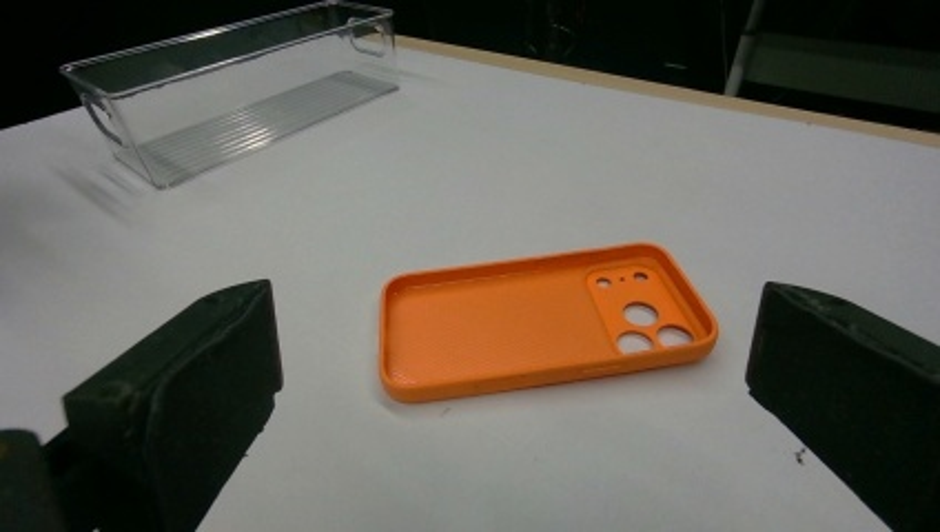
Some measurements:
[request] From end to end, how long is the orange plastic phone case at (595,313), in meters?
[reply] I'd guess 0.153 m.
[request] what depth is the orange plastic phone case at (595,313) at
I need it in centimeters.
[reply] Estimated at 24.0 cm.
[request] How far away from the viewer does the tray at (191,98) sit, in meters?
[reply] Around 0.348 m.
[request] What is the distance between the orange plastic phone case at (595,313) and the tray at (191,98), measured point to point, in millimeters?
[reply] I'd say 320 mm.
